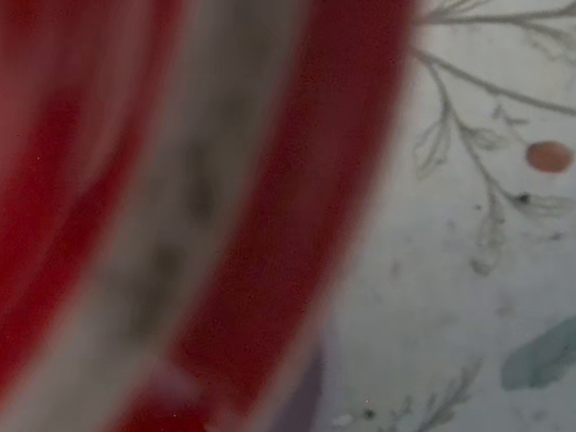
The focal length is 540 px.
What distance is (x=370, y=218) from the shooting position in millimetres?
117

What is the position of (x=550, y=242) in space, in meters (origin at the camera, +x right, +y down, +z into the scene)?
(0.045, 0.004, 0.127)

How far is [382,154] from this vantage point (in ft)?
0.38

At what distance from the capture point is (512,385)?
128 mm

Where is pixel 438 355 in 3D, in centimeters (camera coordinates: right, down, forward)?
(2.5, 2.5, 12.4)

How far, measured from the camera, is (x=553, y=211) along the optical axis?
0.416ft

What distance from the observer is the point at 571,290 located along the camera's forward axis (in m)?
0.13

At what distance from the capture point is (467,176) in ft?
0.40

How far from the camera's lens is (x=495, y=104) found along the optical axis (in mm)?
122

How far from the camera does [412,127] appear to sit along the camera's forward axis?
118mm

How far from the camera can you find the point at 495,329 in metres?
0.13

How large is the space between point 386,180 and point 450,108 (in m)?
0.02

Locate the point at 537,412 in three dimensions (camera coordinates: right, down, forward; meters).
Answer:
(0.043, 0.034, 0.130)
